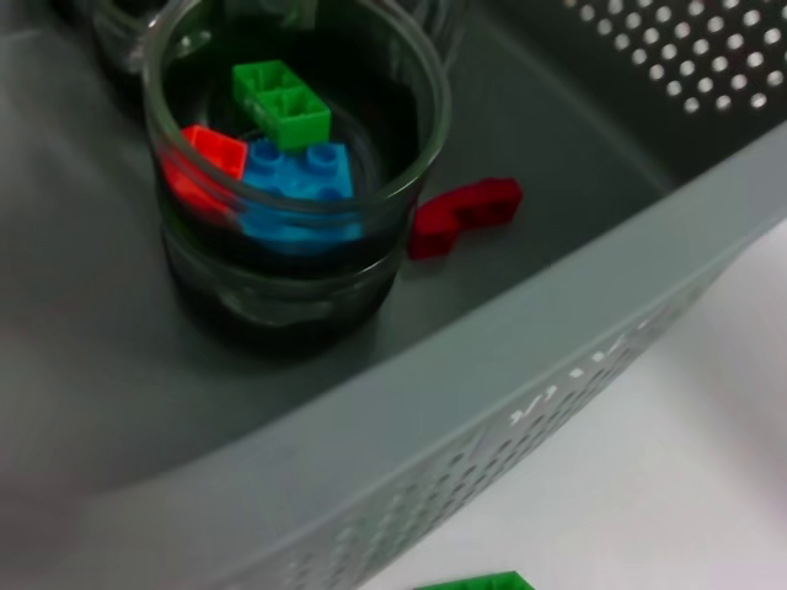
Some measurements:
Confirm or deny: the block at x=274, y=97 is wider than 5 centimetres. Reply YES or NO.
NO.

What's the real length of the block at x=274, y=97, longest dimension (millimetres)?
Approximately 33 millimetres.

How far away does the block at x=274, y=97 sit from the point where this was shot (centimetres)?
Approximately 21.7 centimetres.

